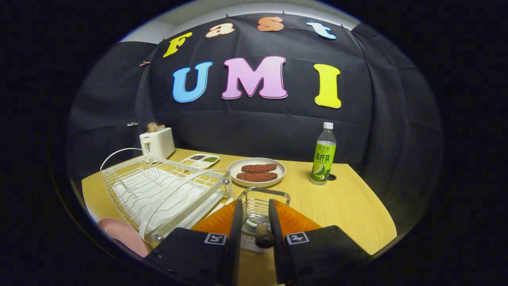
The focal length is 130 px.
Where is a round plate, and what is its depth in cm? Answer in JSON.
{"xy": [249, 161], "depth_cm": 51.0}
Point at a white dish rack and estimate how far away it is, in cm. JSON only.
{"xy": [164, 192], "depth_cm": 28.6}
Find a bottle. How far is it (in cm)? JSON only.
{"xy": [327, 142], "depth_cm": 31.9}
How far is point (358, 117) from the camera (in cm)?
54.9
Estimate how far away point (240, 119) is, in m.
0.635
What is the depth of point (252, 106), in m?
0.610
